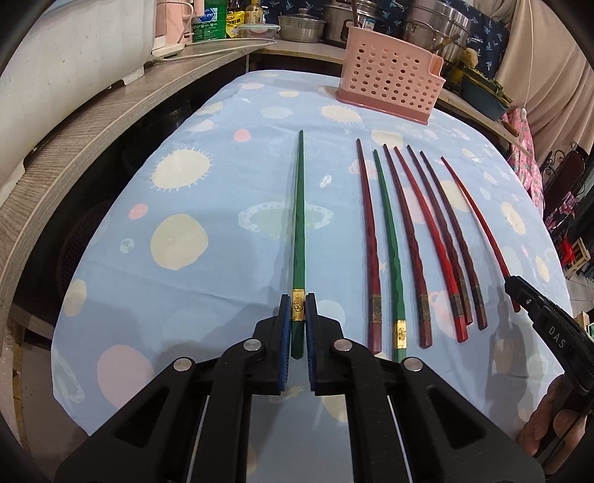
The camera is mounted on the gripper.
[request] Which of these two is further from the camera: the green chopstick at (x=299, y=222), the pink perforated utensil basket at (x=390, y=84)?
[reply] the pink perforated utensil basket
[request] Please report the distance between the lens and the blue patterned tablecloth at (x=185, y=185). Roughly is fine.
[reply] 19 centimetres
[request] Along the viewing direction, how far away is the point at (x=111, y=224)? Roughly is fine.
[reply] 16 centimetres
[request] checking depth order, the point at (x=148, y=73) or the point at (x=125, y=201) nearer the camera?
[reply] the point at (x=125, y=201)
[request] Depth reading at the point at (x=217, y=384)? Roughly is fine.
[reply] 5 centimetres
[request] how far apart the pink perforated utensil basket at (x=390, y=84) and the green chopstick at (x=299, y=222)
Roughly is fine.
[reply] 32 centimetres
